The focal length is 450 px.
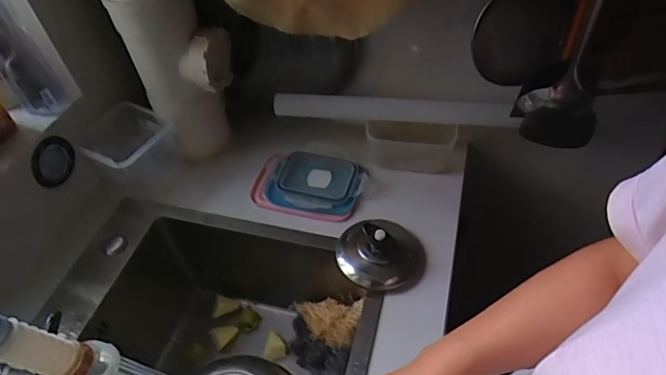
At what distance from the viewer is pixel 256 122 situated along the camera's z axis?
2.862 ft

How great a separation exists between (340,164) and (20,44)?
489mm

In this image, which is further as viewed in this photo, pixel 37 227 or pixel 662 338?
pixel 37 227

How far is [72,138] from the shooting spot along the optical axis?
0.708 meters

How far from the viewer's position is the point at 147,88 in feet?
2.358

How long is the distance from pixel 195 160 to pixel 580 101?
588mm

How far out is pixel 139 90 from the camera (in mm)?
742

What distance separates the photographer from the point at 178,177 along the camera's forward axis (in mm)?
763

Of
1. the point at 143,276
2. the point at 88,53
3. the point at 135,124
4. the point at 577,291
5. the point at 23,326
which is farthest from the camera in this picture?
the point at 143,276

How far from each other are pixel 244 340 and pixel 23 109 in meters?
0.511

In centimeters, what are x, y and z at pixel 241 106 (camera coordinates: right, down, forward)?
(-16.8, -14.9, 84.2)

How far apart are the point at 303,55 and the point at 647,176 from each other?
0.537m

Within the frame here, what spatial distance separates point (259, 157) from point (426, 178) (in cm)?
29.9

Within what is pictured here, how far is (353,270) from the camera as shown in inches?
25.56

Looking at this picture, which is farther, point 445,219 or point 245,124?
point 245,124

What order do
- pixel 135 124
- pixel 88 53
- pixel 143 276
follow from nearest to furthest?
pixel 88 53 → pixel 135 124 → pixel 143 276

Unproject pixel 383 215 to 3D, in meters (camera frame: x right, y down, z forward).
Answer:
(0.078, 0.044, 0.700)

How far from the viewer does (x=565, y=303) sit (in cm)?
38.0

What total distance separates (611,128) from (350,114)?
0.394 m

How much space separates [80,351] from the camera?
37.5 cm

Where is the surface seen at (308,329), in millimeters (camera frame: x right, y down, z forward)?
(-42, 246, 785)

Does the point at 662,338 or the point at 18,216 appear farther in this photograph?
the point at 18,216

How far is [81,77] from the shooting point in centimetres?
69.7
